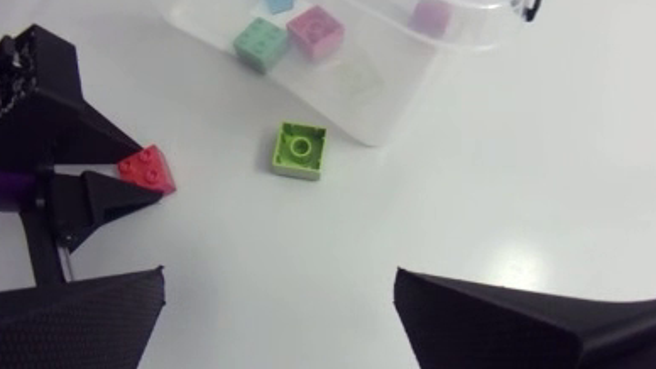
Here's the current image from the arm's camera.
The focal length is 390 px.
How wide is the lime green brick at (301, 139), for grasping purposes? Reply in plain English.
In reality, the lime green brick at (301, 139) is 3.2 centimeters wide.

